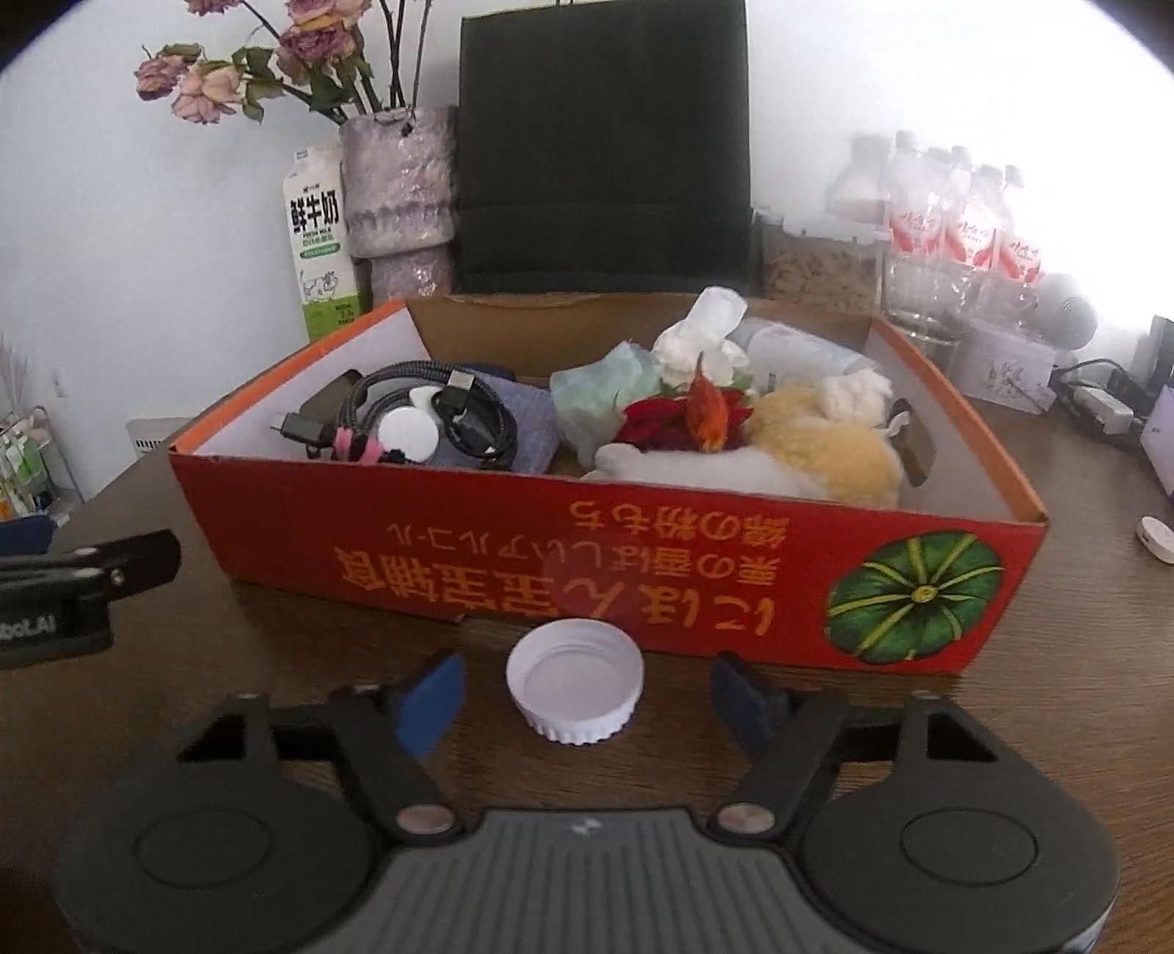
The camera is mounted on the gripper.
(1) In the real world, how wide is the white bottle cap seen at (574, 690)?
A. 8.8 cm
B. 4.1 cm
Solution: B
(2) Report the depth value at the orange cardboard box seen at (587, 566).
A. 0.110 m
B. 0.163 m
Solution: B
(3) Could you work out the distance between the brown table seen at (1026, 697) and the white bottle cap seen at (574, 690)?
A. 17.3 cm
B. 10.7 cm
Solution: A
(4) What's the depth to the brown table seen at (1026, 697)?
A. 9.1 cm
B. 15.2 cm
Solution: B
